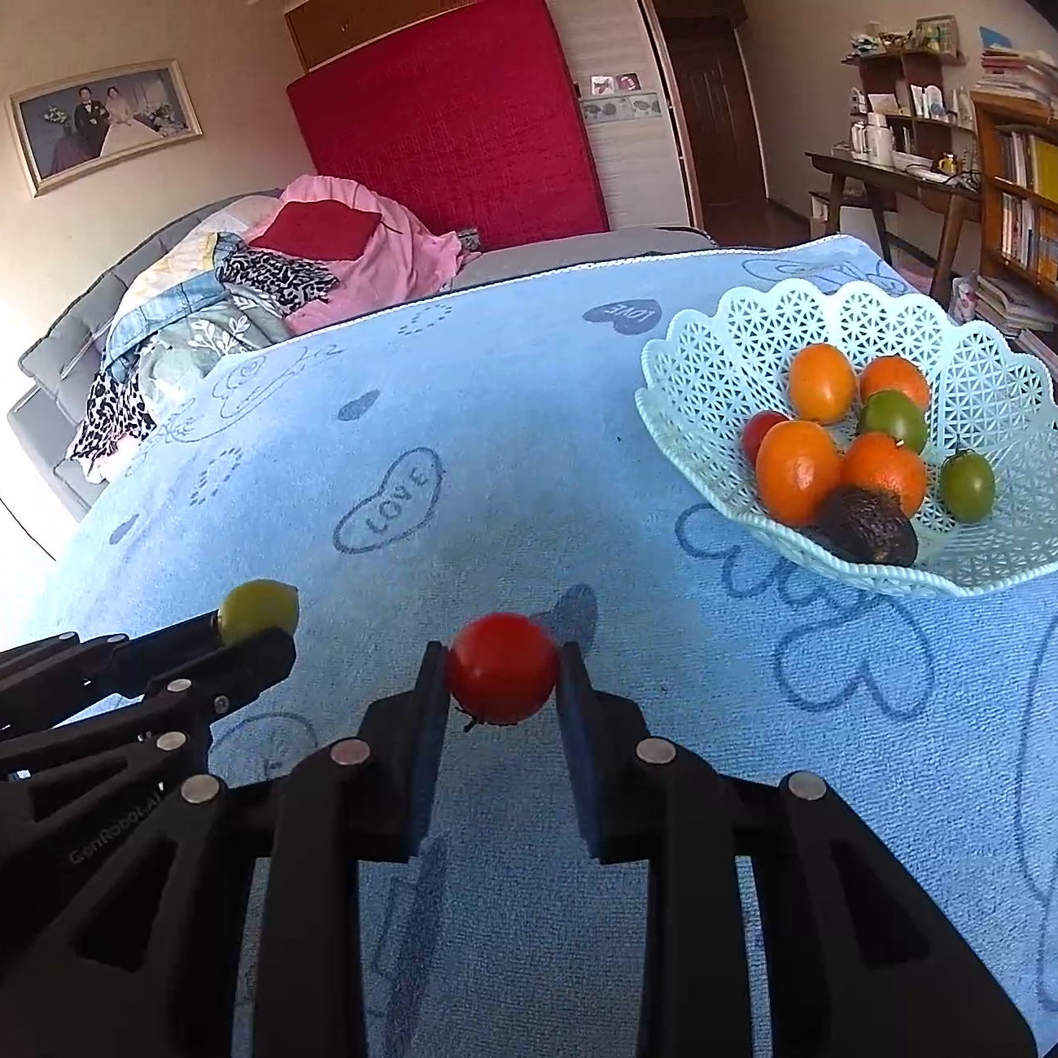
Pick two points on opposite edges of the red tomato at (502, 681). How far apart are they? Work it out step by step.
True size ≈ 2.7 cm
Opposite edges: (502, 613), (502, 724)
Apparent size = 724 - 613 = 111 px
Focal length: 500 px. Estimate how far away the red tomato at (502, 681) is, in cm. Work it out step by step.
Distance from the camera = focal length * true size / apparent size = 500 * 2.7 / 111 = 12.2 cm
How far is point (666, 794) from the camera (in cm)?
6.7
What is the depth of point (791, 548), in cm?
12.3
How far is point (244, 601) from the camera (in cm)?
15.6
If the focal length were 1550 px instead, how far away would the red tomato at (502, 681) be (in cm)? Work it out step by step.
Distance from the camera = focal length * true size / apparent size = 1550 * 2.7 / 111 = 37.7 cm
